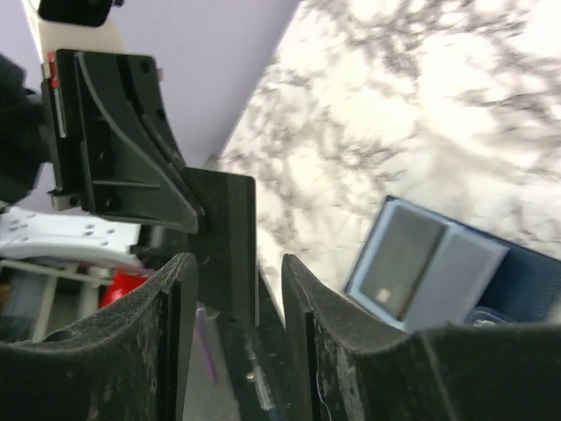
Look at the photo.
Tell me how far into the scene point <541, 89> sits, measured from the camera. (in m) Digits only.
0.280
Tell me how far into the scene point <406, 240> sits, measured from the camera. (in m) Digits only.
0.322
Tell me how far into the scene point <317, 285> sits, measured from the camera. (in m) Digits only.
0.106
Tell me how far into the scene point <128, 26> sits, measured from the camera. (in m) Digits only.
0.614
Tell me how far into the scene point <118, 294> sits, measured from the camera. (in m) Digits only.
0.650
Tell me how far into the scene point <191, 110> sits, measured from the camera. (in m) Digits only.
0.729
